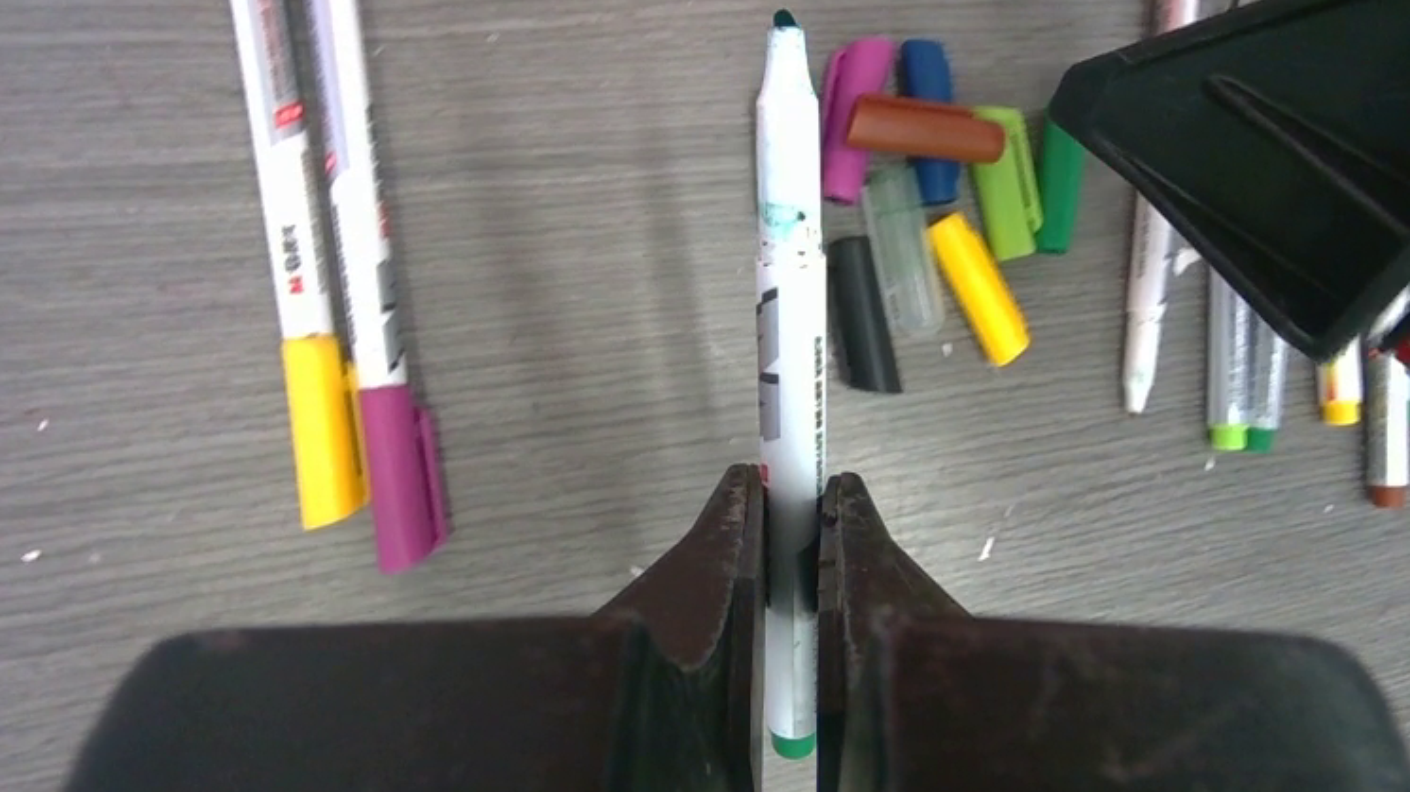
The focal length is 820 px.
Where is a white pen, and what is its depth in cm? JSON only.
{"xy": [792, 307], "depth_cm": 11.9}
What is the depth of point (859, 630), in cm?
7.8
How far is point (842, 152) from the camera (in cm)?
20.4
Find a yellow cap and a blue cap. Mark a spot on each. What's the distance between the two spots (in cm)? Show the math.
Yellow cap: pixel (331, 482), depth ~ 17.7 cm
Blue cap: pixel (927, 72), depth ~ 20.9 cm
Offset in the image plane ~ 16.9 cm
Depth offset = 20.9 - 17.7 = 3.2 cm
Distance = sqrt(offset in the image plane**2 + depth offset**2) = sqrt(16.9**2 + 3.2**2) = 17.2 cm
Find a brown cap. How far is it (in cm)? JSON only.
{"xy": [910, 127], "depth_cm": 19.7}
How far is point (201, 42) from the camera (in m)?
0.18
